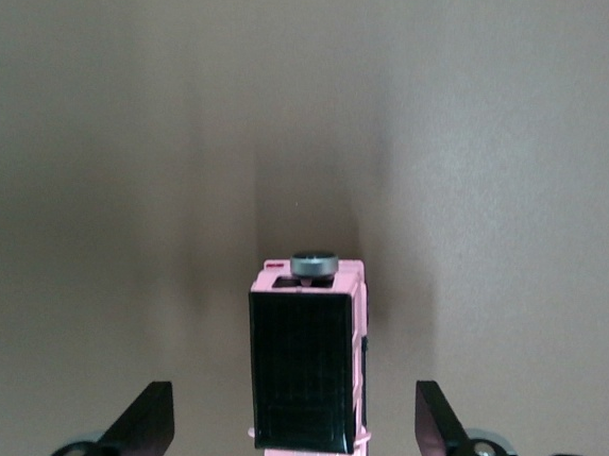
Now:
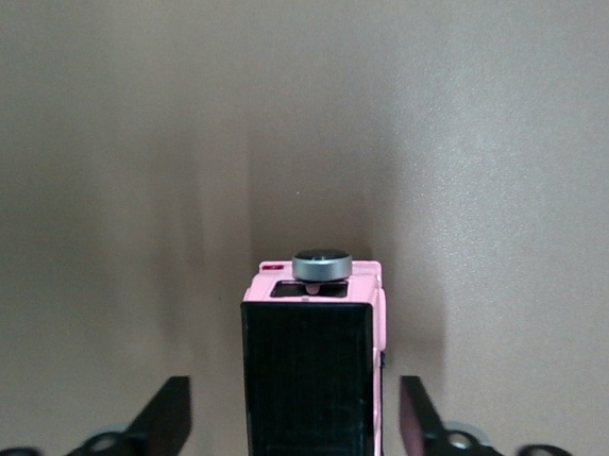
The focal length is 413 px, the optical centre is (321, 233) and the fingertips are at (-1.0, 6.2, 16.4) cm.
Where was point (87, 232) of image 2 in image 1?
[118, 233]
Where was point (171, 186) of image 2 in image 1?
[189, 192]
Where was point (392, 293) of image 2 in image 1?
[385, 280]
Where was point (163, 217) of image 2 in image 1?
[182, 219]
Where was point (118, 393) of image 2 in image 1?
[146, 370]
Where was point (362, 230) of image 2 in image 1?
[358, 225]
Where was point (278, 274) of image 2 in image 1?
[279, 271]
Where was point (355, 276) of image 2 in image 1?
[340, 273]
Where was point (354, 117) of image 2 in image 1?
[352, 121]
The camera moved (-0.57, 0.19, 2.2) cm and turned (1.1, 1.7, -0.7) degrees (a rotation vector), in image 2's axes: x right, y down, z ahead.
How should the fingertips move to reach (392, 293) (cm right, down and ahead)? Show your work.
Same point in image 1: (385, 280)
Lens distortion: small
With the camera's turn undone = (385, 280) rotated by (-1.1, -1.7, 0.7) degrees = (372, 289)
Shift in x = 372 - 392 = -20 px
Pixels from centre = 372 - 321 = 51 px
Depth = (focal length * move right - pixels from centre * move ahead) / shift = (413 * (-0.57) - 51 * 2.2) / (-20) = (-235.41 - 112.2) / (-20) = -347.61 / (-20) = 17.4 cm
Right of the camera = (x - centre x) * depth / focal length = (392 - 321) * 17.4 / 413 = 3.0 cm
Down from the camera = (y - centre y) * depth / focal length = (293 - 233) * 17.4 / 413 = 2.5 cm
From the fingertips = (right, down, depth) - fingertips = (3.0, 2.5, 17.4) - (-1.0, 6.2, 16.4) = (4.0, -3.7, 1.0) cm
Would closing now pinch that exact spot? no
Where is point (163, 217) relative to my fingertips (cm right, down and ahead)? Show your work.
Same point in image 1: (182, 219)
Lens distortion: small
With the camera's turn undone = (182, 219) rotated by (-1.1, -1.7, 0.7) degrees = (168, 225)
Shift in y = 225 - 217 = 8 px, too small to triangulate
Estimated depth ~ 18.0 cm
Right of the camera = (x - centre x) * depth / focal length = (163 - 321) * 18.0 / 413 = -6.9 cm
Down from the camera = (y - centre y) * depth / focal length = (217 - 233) * 18.0 / 413 = -0.7 cm
From the fingertips = (right, down, depth) - fingertips = (-6.9, -0.7, 18.0) - (-1.0, 6.2, 16.4) = (-5.9, -6.9, 1.6) cm
Would closing now pinch that exact spot? no
